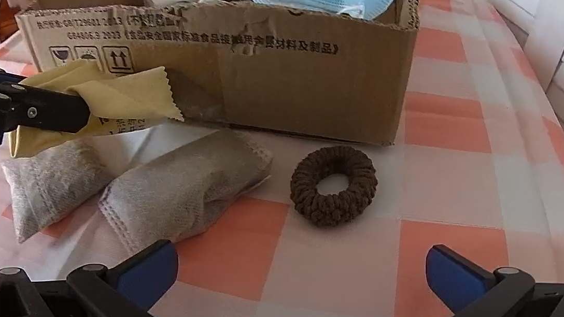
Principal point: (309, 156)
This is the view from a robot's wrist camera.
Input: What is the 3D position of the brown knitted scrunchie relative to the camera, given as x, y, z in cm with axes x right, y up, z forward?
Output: (0.9, -2.4, 17.7)
